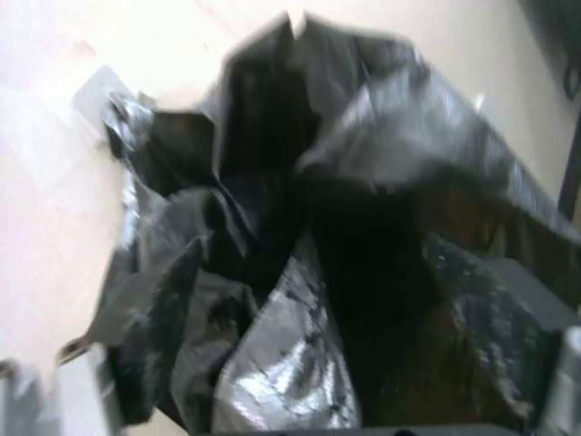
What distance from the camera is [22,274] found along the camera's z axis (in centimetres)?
25.0

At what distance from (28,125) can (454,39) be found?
1.627ft

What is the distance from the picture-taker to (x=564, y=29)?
0.43m

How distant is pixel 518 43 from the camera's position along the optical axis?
0.42 meters

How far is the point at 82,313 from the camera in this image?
0.26 m

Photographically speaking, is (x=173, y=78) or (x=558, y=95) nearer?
(x=173, y=78)

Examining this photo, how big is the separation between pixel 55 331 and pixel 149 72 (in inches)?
7.84

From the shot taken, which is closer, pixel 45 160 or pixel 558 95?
pixel 45 160

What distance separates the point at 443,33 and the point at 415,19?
1.75 inches

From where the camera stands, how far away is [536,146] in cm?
43.8

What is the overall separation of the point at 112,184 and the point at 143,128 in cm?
5.2

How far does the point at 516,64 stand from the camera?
423 mm

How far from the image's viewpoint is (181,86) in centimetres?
30.6

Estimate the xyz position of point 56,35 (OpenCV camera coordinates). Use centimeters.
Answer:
(-22.0, -13.2, 27.7)

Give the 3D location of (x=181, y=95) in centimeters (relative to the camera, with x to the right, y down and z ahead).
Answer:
(-11.1, -9.8, 30.5)

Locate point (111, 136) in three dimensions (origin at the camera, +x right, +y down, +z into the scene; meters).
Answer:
(-0.168, -0.061, 0.278)

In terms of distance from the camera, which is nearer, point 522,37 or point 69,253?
point 69,253

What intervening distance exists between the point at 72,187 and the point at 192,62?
148mm

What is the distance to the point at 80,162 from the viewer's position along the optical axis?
0.907ft

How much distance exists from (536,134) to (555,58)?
9.1 cm

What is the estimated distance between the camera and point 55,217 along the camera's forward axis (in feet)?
0.86
